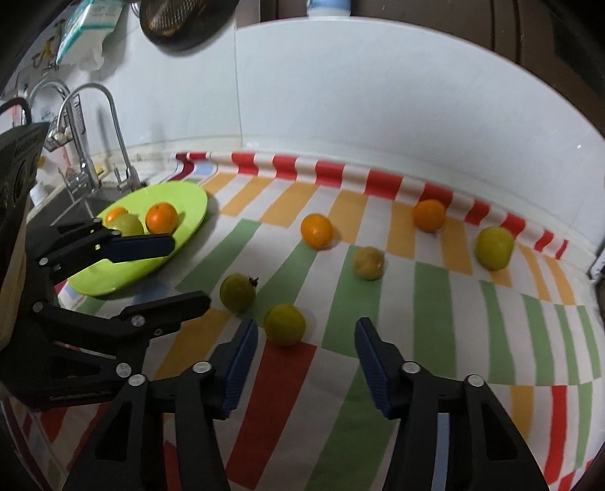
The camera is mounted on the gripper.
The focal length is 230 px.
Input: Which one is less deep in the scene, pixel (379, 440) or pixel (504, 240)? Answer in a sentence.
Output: Between pixel (379, 440) and pixel (504, 240), the lens is nearest to pixel (379, 440).
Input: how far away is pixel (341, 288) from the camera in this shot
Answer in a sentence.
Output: The estimated depth of pixel (341, 288) from the camera is 194 mm.
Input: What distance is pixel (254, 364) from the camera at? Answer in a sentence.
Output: The distance from the camera to pixel (254, 364) is 146 mm.
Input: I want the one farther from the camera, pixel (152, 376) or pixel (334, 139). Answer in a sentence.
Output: Measured from the camera, the farther of pixel (152, 376) and pixel (334, 139) is pixel (334, 139).
